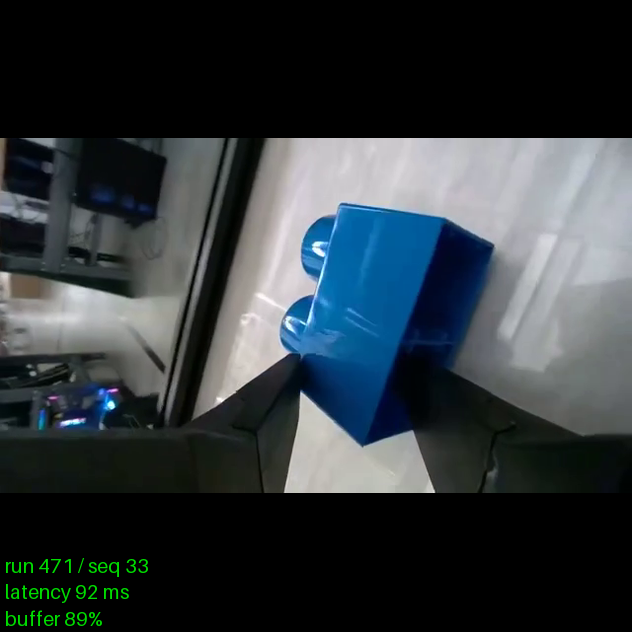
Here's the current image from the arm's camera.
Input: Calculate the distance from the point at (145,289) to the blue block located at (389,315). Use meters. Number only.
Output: 2.70
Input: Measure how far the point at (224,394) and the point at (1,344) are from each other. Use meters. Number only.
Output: 4.46
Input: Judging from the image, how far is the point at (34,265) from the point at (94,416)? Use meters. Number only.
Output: 1.20
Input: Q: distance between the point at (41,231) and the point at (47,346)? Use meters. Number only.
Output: 1.96
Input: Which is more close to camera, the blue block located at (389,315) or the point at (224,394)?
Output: blue block located at (389,315)
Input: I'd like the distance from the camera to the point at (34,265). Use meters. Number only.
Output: 2.18
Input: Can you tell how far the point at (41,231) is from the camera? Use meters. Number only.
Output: 2.23
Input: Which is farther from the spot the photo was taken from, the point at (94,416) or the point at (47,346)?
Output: point at (47,346)
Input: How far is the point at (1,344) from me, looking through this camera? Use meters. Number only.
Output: 3.27
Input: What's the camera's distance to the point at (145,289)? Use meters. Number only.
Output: 2.41
